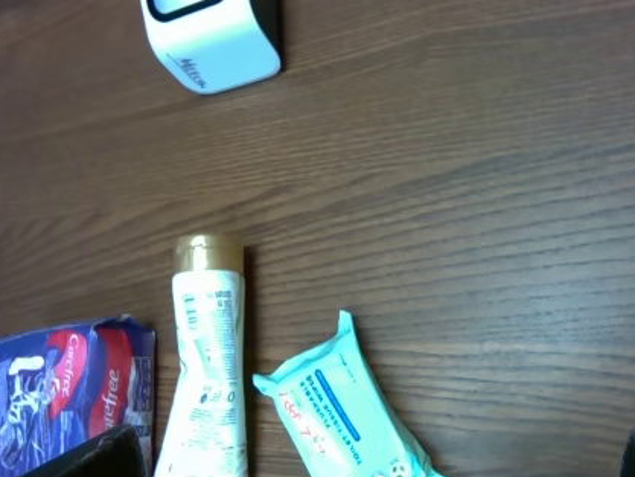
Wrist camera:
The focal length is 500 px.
Best lateral move for the gripper to clear the purple pack: right.
Which way the white scanner moves to reach the purple pack, left or right in the image: left.
The vertical direction in the picture that takes the white scanner to the purple pack is down.
